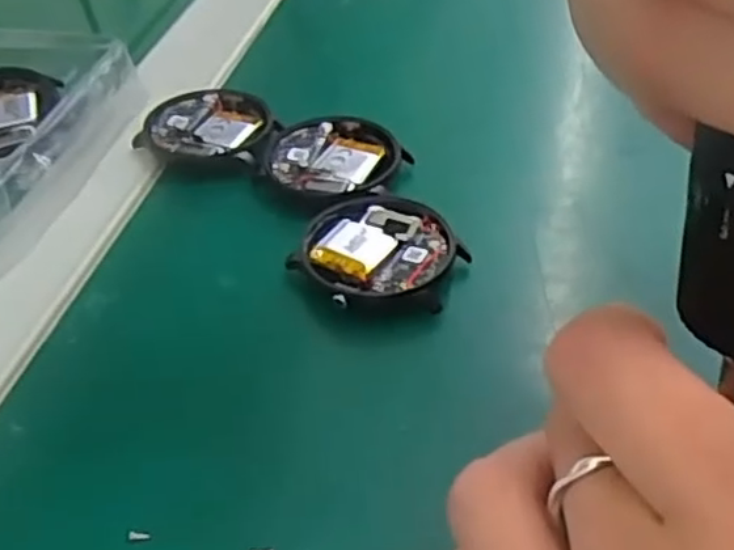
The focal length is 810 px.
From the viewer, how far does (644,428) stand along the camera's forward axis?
114mm

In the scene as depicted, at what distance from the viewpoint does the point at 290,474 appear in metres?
0.19

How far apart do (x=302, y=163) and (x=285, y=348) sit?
0.07 m

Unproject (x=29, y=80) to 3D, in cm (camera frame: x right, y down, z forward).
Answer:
(-12.6, -7.2, 30.3)

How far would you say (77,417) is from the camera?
206 mm

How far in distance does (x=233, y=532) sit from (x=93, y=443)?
0.05 metres

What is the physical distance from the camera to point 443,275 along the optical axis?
22.6 centimetres

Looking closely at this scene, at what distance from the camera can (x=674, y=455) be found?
109 mm

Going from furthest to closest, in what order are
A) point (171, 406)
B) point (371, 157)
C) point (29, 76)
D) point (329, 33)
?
point (329, 33)
point (29, 76)
point (371, 157)
point (171, 406)

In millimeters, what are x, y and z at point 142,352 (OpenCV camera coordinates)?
(-62, 22, 224)

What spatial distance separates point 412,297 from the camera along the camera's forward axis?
0.22 metres

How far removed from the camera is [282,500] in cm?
18.8

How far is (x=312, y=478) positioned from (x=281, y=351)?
43mm

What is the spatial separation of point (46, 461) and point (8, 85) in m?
0.17

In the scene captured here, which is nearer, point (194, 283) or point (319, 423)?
point (319, 423)

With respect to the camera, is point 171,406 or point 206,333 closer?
point 171,406

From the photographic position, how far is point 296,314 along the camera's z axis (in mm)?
235

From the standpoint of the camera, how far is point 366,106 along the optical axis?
2.904ft

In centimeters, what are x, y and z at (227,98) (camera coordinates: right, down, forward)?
(-5.2, -6.5, 30.3)

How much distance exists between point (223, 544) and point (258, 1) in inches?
12.35

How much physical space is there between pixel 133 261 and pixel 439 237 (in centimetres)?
9.6

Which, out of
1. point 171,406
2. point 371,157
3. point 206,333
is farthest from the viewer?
point 371,157

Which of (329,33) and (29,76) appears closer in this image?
(29,76)
